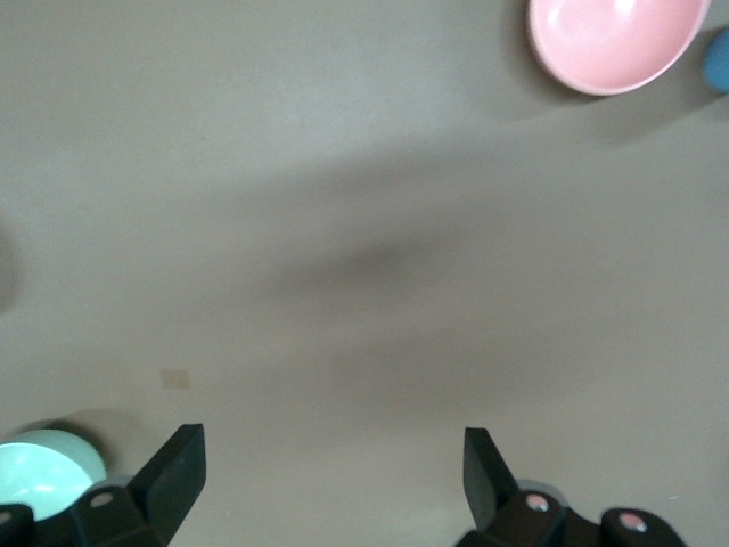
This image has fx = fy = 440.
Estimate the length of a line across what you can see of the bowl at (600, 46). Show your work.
Physical size ≈ 11.8 cm
Opposite edges: (533, 47), (686, 47)
Size in the image = 686 - 533 = 153 px
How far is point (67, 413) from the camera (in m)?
0.499
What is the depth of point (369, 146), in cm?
41.6
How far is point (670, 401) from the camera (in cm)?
50.5
